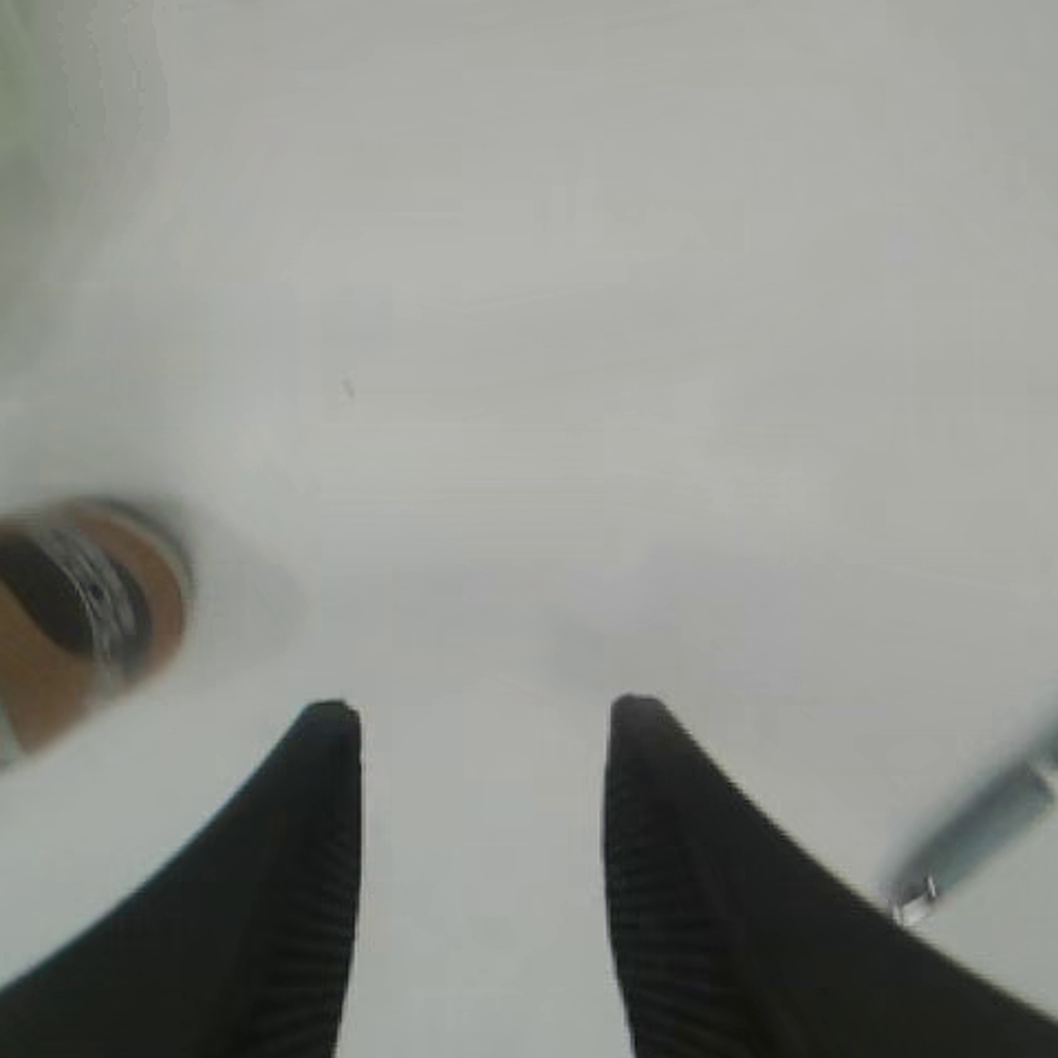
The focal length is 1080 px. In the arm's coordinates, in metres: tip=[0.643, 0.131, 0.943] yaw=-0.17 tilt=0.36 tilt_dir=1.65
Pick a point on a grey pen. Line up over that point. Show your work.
Grey pen: at (1015, 803)
Spot straight below the gripper: (533, 595)
Offset right in the image: about 0.127 m
Offset up in the image: about -0.053 m
Image right, in the arm's axes = (cos(yaw), sin(yaw)) = (cos(-0.17), sin(-0.17)) = (0.986, -0.169)
Image up, in the arm's axes = (-sin(yaw), cos(yaw)) = (0.169, 0.986)
Move = offset right * image right + offset up * image up = 0.127 * (0.986, -0.169) + (-0.053) * (0.169, 0.986) = (0.116, -0.074) m
Target = tip + move = (0.643, 0.131) + (0.116, -0.074) = (0.759, 0.057) m
Length of the move = sqrt(0.116^2 + (-0.074)^2) = 0.138 m
Lined up before the move (within 0.02 m)? 0.138 >= 0.02, so no
